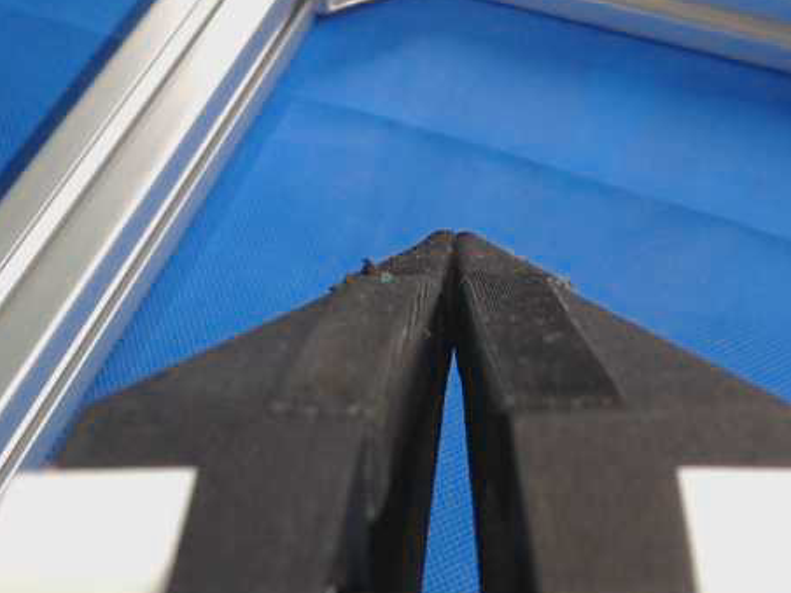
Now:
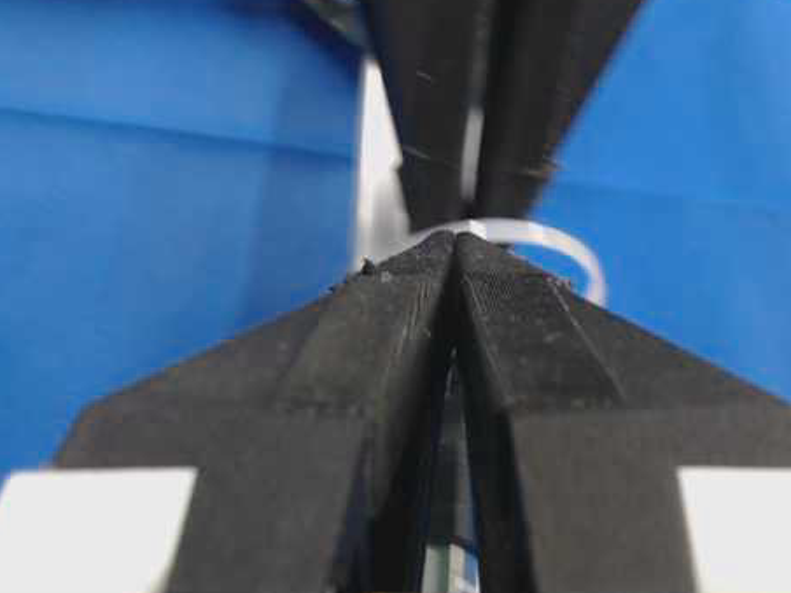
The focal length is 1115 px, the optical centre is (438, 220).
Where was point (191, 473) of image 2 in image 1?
on the gripper
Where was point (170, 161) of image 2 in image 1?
out of view
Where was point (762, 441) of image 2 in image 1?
on the gripper
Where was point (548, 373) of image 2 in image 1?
on the gripper
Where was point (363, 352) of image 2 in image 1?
on the gripper
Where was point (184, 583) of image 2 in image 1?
on the gripper
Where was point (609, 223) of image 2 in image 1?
out of view
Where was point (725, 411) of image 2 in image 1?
on the gripper
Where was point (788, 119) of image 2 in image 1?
out of view
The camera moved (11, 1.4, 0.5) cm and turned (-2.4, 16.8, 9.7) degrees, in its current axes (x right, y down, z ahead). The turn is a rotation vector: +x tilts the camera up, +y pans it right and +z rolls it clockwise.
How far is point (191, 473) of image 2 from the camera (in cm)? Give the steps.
In image 1: it moves with the camera, so can't triangulate
Depth ≈ 7.0 cm
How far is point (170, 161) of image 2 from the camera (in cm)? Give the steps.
In image 1: out of view, so can't triangulate
Depth ≈ 28.9 cm
